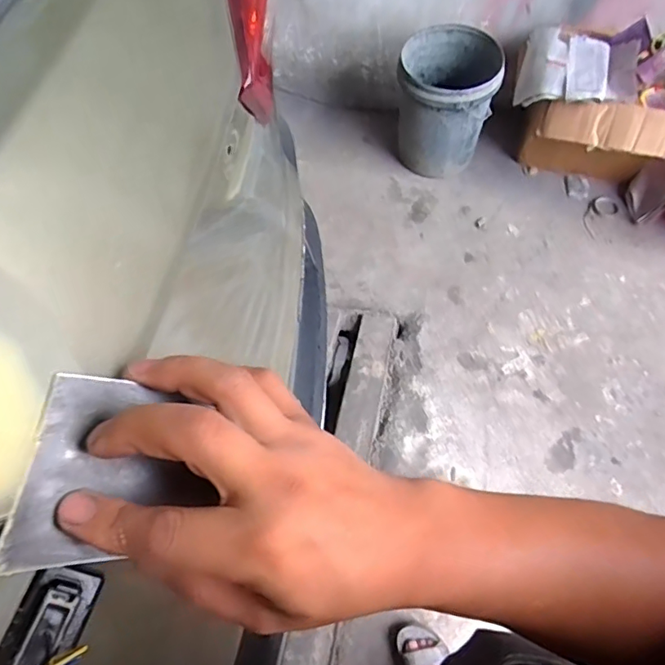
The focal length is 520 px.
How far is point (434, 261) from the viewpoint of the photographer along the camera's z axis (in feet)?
5.49

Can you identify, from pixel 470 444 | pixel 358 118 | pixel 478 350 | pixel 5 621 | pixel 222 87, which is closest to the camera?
pixel 5 621

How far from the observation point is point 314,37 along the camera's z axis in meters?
1.98

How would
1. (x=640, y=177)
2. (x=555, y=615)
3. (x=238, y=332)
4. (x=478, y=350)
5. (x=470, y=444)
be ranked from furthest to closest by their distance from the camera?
(x=640, y=177) > (x=478, y=350) > (x=470, y=444) > (x=238, y=332) > (x=555, y=615)

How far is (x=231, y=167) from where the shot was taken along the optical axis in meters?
0.38

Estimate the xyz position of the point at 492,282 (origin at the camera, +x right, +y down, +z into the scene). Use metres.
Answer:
(0.506, -0.159, 1.634)

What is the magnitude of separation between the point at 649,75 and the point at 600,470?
116.9 cm

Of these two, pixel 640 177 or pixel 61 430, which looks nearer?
pixel 61 430

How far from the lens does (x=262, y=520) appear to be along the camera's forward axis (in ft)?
0.63

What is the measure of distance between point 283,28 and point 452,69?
72.0cm

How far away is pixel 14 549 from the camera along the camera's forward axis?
0.622ft

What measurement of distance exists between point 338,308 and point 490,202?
65.9cm

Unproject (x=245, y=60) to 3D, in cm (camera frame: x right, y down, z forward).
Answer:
(-6.2, -19.3, 36.7)

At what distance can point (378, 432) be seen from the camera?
54.38 inches

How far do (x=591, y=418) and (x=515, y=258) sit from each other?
1.828 ft

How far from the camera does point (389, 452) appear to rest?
1.35 metres

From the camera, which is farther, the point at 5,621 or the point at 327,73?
the point at 327,73

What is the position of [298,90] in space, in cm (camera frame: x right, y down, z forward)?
(-14.5, -103.8, 221.2)

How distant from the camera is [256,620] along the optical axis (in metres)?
0.21

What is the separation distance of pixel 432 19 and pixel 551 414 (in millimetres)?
1366

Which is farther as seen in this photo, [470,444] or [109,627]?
[470,444]

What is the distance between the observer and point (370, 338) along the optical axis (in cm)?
154.0

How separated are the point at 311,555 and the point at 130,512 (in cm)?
7.2
